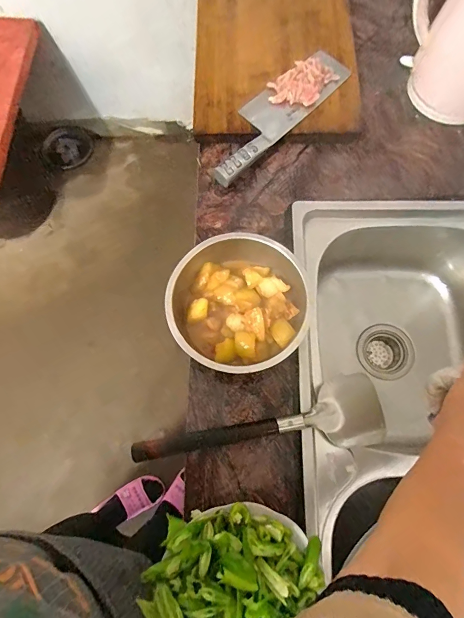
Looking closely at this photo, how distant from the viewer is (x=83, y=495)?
116.5 centimetres

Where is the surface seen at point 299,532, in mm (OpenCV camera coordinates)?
(81, 269, 433)

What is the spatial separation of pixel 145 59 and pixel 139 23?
107 millimetres

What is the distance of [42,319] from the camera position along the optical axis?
1.393 metres

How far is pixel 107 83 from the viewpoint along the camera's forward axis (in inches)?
56.26

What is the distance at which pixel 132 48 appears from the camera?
1.347 metres

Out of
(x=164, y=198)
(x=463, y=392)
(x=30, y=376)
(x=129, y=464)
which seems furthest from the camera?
(x=164, y=198)

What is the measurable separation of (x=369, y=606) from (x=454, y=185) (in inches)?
24.09

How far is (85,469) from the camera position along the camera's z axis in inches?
47.52

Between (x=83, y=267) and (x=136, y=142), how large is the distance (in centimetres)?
57.3

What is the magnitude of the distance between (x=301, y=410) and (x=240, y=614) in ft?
0.770

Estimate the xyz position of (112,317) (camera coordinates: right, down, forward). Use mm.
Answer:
(-437, 32, 1348)

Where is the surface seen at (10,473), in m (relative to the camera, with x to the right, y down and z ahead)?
(-0.730, 0.543, 1.207)

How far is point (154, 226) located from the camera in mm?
1450

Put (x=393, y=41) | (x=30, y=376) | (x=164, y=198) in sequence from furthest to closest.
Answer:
1. (x=164, y=198)
2. (x=30, y=376)
3. (x=393, y=41)

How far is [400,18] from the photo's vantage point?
71.0 cm

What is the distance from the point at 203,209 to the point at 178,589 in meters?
0.527

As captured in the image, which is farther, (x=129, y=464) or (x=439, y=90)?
(x=129, y=464)

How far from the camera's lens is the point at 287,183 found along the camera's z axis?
0.614 m

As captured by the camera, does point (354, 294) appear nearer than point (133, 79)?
Yes

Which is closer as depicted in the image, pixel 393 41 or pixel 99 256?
pixel 393 41

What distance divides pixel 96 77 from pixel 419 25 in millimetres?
1228

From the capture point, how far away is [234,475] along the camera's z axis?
1.618ft
